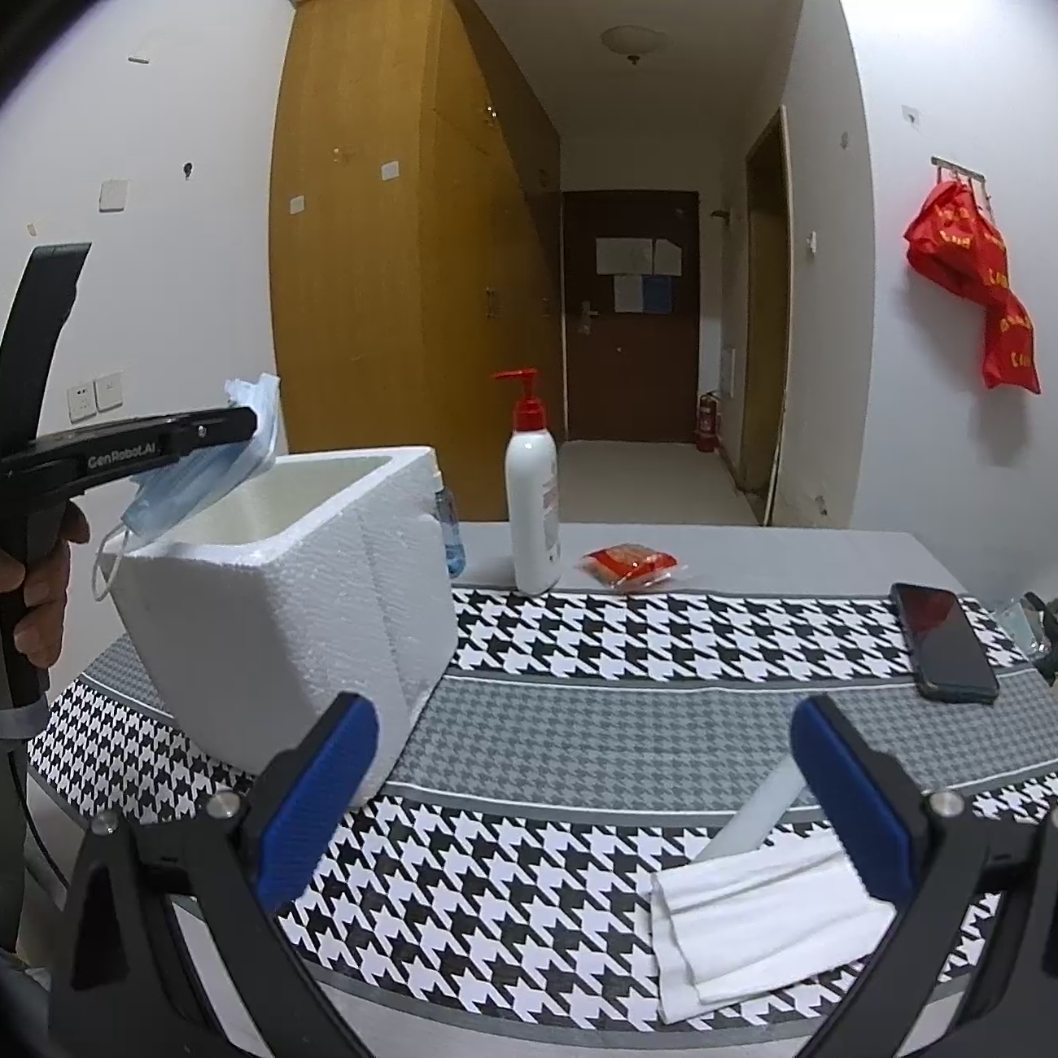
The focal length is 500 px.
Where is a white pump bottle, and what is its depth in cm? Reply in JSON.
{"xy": [533, 505], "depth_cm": 42.2}
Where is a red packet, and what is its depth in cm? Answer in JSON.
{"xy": [630, 565], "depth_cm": 46.1}
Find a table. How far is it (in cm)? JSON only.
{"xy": [623, 651], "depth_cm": 38.2}
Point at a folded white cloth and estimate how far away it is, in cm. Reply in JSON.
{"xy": [760, 920], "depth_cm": 17.7}
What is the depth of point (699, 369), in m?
3.636
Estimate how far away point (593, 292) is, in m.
3.458
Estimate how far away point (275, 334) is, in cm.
135.2
